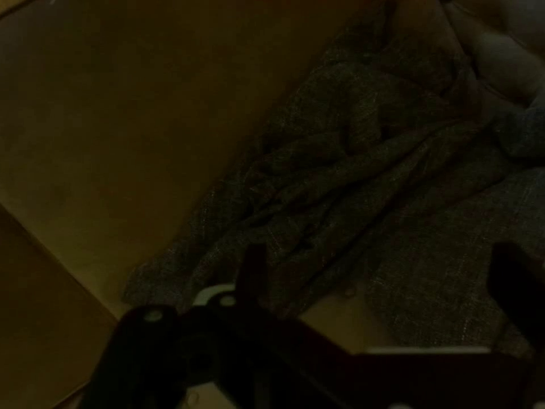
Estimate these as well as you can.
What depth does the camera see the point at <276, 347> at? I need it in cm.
approximately 8.9 cm

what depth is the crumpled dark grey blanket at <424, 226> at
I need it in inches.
approximately 24.8 in

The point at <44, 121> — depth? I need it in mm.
approximately 647 mm

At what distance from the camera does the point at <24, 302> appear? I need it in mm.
approximately 721 mm

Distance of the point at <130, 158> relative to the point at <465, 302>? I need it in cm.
approximately 54.6 cm

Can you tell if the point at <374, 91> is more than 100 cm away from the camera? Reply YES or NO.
NO

